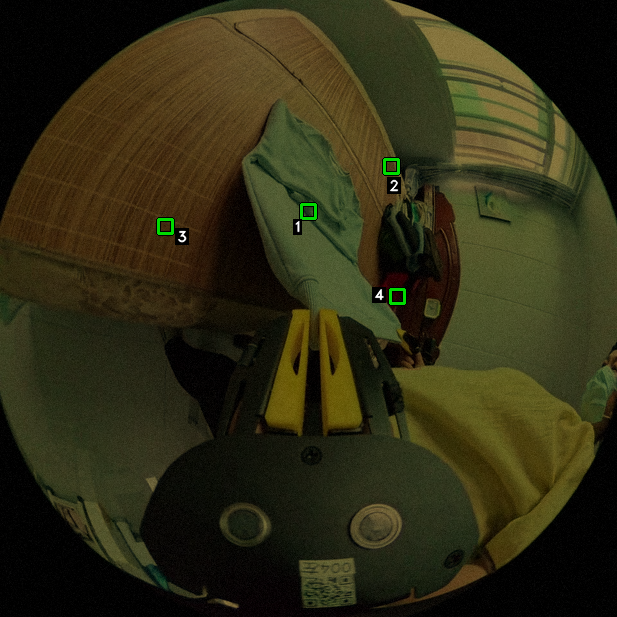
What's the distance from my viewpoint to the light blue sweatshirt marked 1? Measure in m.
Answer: 0.376
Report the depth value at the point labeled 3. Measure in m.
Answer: 0.222
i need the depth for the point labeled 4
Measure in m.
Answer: 1.421
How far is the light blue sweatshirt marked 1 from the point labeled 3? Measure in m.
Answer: 0.296
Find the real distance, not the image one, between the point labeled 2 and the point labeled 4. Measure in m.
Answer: 1.095
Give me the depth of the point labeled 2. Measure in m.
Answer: 1.091
